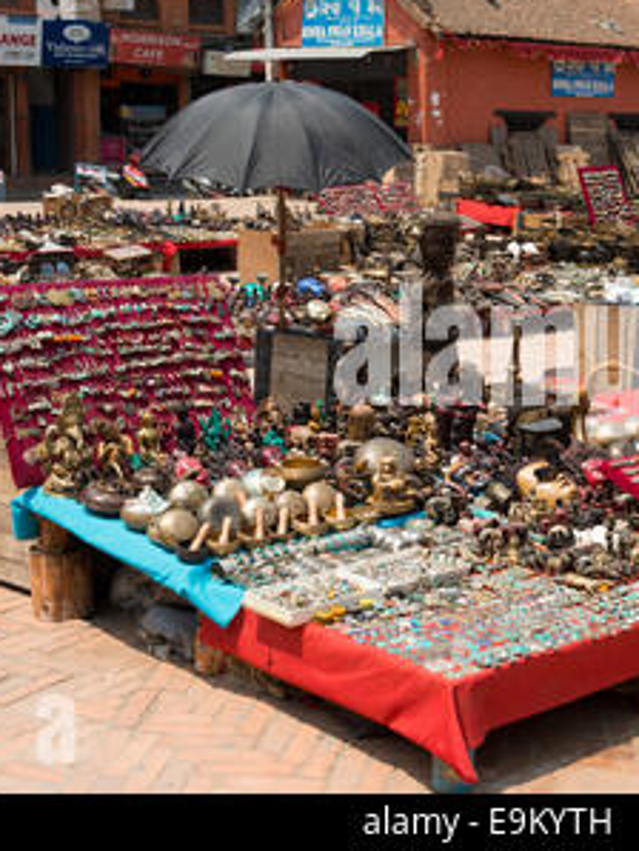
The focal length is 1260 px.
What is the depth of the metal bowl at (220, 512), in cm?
602.0
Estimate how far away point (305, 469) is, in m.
6.637
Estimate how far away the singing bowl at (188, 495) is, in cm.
614.3
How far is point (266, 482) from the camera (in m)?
6.457
